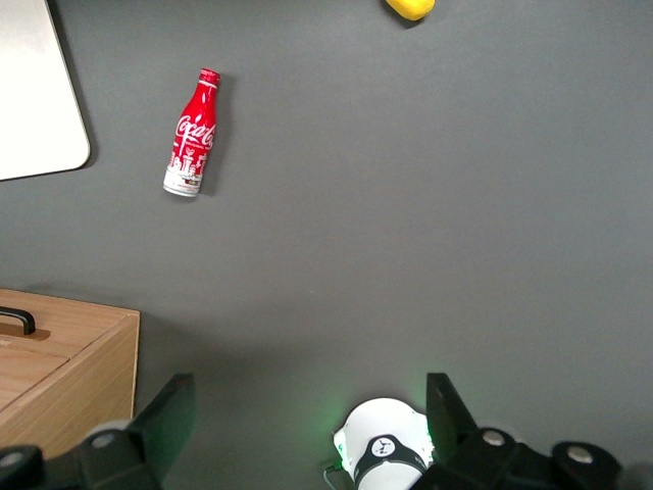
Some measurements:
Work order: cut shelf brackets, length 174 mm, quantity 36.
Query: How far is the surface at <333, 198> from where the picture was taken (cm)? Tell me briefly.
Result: Approximately 64.2 centimetres.
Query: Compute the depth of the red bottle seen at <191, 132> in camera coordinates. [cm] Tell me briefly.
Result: It's 56.9 centimetres away.
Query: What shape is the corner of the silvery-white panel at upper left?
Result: Smoothly rounded
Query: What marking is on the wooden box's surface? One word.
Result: Grain
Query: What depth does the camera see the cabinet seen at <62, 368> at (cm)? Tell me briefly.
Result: That's 52.3 centimetres.
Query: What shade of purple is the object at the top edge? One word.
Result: Yellow
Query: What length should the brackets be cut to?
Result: The brackets should be cut to 174 mm.
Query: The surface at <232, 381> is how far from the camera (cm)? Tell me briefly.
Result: 71.9 centimetres or so.
